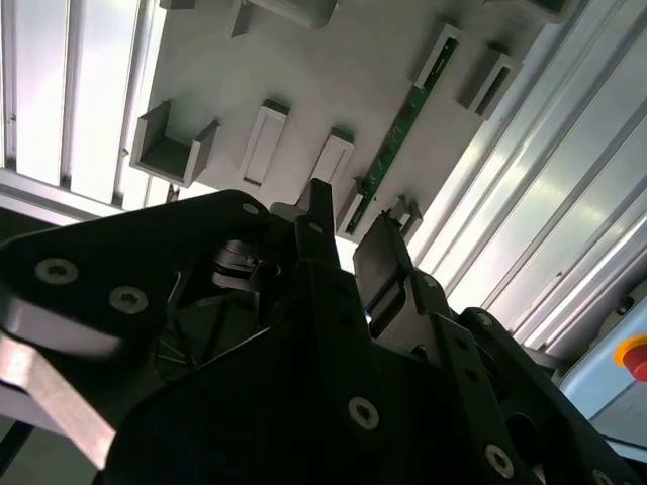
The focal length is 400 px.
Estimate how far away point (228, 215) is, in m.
0.10
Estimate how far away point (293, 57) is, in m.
0.24
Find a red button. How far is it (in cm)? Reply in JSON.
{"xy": [634, 359], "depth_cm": 30.8}
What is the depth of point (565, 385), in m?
0.35
